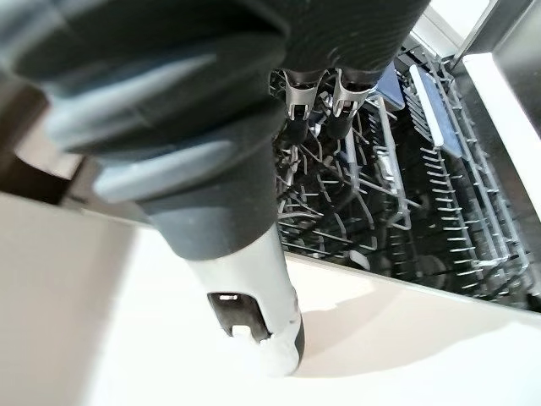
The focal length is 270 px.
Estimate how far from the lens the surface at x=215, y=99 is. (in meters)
0.049 m.
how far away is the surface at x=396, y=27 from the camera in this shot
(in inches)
2.8 in.
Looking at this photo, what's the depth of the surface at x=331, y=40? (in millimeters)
67 mm.
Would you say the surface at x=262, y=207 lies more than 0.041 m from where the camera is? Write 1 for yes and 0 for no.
1
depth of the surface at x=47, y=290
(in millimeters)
98 mm.
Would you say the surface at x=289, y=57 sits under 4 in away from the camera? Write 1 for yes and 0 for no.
1
